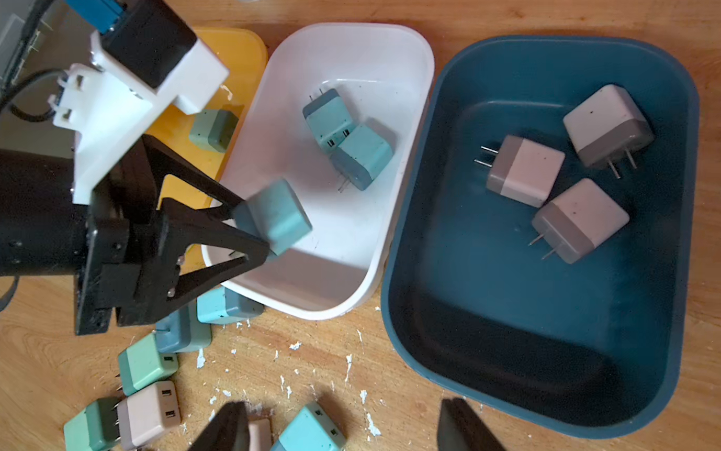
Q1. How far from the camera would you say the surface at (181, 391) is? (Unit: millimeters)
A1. 337 mm, roughly.

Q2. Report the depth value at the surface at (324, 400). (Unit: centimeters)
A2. Depth: 30.1 cm.

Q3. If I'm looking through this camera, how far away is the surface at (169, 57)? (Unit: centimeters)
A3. Depth: 15.2 cm.

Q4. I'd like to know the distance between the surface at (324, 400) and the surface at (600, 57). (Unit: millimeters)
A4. Close to 329 mm.

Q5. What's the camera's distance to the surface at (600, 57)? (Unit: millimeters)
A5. 264 mm or so.

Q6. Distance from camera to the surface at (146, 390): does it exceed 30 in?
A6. No

